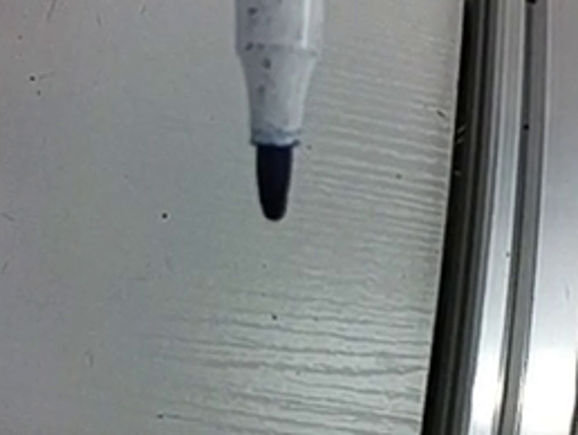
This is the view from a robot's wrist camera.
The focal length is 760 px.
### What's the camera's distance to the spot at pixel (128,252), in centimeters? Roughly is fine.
24 centimeters

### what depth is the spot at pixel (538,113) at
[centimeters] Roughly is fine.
27 centimeters

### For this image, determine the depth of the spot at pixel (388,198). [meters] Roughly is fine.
0.26 meters

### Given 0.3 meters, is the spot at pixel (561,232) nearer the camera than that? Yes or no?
yes

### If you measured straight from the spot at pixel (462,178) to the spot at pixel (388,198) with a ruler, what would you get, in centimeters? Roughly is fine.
3 centimeters

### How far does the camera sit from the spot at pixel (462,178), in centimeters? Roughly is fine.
27 centimeters

